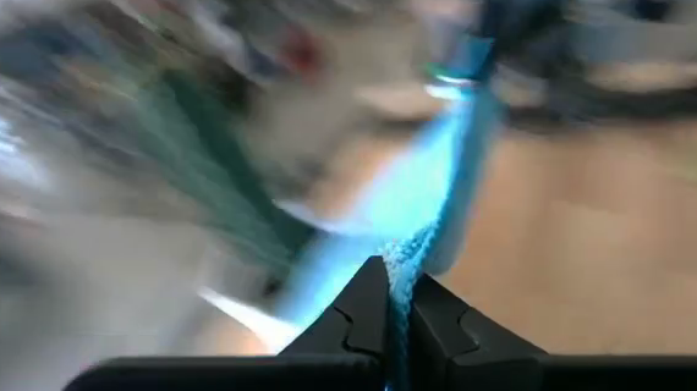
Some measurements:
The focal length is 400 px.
<question>Quick check: how far is the spot at pixel column 377, row 264 from the blue towel @ column 404, row 259?</question>
<answer>0.7 cm.</answer>
<question>Quick check: how far is the spot at pixel column 651, row 80 from the spot at pixel column 642, row 120?</question>
<answer>5.9 cm.</answer>
<question>Quick check: how far is the spot at pixel column 559, row 247 from the spot at pixel column 572, row 182?</question>
<answer>12.8 cm.</answer>
